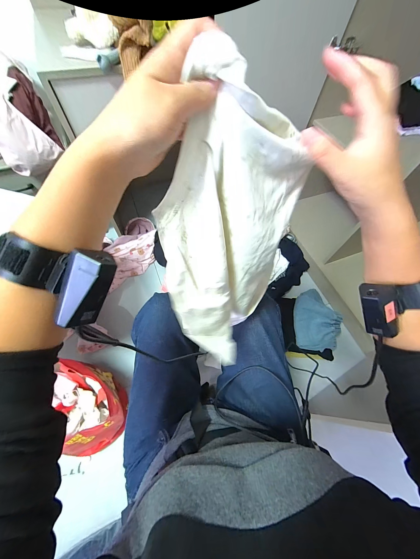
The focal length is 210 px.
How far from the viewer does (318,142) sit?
0.202 metres

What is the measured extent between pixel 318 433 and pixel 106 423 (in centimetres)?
59.9

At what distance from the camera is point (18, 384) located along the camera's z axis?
0.176m

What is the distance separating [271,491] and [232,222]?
0.293 meters

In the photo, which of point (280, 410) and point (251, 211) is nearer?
point (251, 211)

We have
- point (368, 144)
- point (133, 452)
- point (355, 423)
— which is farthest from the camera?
point (355, 423)

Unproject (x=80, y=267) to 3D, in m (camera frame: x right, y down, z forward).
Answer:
(-0.104, -0.009, 0.171)

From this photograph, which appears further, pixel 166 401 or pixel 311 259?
pixel 311 259

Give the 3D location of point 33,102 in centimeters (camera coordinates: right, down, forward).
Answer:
(-63.2, -63.6, 76.7)

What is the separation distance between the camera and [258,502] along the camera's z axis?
0.666 ft

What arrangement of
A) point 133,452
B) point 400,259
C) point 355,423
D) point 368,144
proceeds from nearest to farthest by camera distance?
point 368,144 < point 400,259 < point 133,452 < point 355,423

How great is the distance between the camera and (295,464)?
0.225 meters

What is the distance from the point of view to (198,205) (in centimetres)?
25.7

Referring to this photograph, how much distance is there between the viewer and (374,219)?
0.218 m

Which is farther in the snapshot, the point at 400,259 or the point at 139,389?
the point at 139,389

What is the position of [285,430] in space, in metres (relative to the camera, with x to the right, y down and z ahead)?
(0.160, 0.321, 0.455)

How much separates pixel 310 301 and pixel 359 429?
531mm

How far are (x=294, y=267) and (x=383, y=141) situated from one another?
1040 millimetres

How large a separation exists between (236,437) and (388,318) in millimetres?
311

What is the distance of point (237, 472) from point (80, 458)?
0.873 metres

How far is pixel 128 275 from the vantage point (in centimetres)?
114.6

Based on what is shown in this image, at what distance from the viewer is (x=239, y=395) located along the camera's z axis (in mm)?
519

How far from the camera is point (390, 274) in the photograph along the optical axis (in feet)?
0.806
